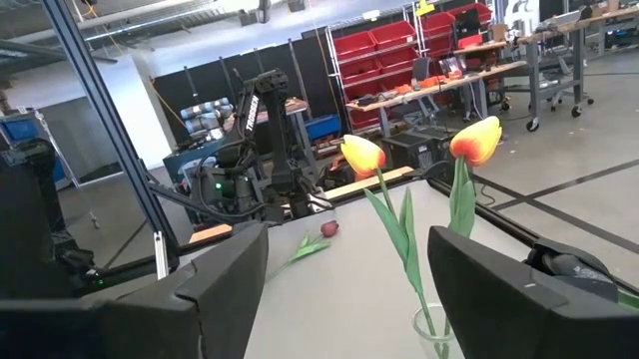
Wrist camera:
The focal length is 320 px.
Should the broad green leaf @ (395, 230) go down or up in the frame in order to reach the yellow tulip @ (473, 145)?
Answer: up
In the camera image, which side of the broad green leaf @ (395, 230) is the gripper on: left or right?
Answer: left
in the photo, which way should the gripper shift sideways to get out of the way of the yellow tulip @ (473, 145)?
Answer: left
